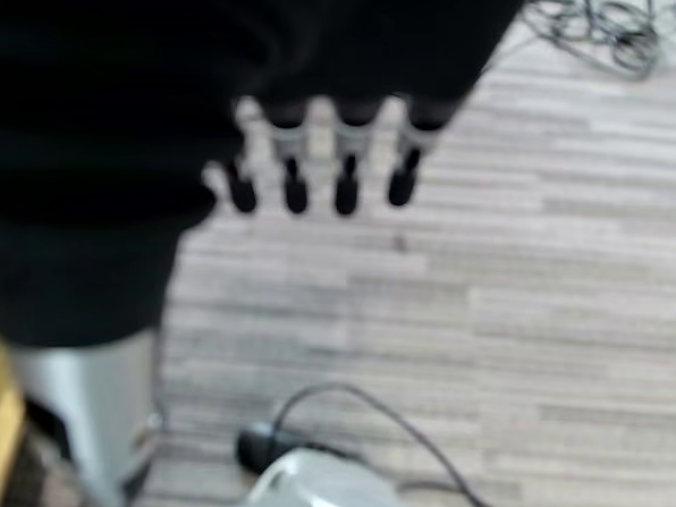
Query: The spot at pixel (349,339) is how far from the camera? In mm, please.
Result: 594
Query: Would you say the spot at pixel (47,265) or the spot at pixel (100,371) is farther from the camera?
Result: spot at pixel (100,371)
Query: The spot at pixel (327,348) vs the spot at pixel (661,143), which is nearer the lens?
Result: spot at pixel (327,348)
